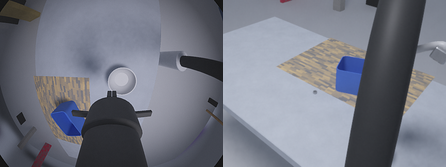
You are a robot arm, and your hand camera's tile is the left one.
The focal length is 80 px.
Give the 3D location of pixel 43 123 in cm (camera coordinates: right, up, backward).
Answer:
(-154.4, -92.2, -127.4)

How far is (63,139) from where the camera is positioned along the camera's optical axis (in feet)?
1.432

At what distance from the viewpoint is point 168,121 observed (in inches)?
46.59

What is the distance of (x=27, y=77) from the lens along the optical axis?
3.114 feet

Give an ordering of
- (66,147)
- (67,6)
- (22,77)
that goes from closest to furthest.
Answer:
(67,6)
(66,147)
(22,77)

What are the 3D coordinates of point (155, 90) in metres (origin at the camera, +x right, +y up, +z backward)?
(0.588, -0.095, -0.988)

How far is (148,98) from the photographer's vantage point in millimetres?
319

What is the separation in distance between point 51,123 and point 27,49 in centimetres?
141.2

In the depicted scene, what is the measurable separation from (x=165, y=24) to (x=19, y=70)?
103.71 inches

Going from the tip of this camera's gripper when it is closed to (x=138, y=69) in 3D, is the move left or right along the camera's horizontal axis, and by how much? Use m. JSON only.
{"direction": "right", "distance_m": 0.097}

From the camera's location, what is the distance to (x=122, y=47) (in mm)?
261

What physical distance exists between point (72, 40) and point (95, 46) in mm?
97

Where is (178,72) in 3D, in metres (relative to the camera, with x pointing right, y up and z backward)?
(0.961, 0.153, -0.905)

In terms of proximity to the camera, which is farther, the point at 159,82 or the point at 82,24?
the point at 159,82

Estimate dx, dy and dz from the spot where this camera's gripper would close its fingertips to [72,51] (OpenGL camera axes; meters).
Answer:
(-0.144, 0.139, -0.091)

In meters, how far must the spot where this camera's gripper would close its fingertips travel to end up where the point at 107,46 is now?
0.172

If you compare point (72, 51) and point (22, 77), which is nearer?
point (72, 51)

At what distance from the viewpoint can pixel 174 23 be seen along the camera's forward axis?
2.254ft

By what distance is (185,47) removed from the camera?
0.782 meters

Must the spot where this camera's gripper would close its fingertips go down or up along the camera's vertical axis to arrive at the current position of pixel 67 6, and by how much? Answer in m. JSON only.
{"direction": "up", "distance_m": 0.348}

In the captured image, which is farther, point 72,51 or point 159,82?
point 159,82

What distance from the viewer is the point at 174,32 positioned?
73.5 centimetres

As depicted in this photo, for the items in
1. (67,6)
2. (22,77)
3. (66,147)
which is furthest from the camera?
(22,77)

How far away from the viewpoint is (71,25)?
23.3 cm

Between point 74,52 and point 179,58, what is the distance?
1.364 ft

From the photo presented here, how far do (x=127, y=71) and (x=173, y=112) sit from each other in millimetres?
1470

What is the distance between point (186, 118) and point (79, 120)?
2.121m
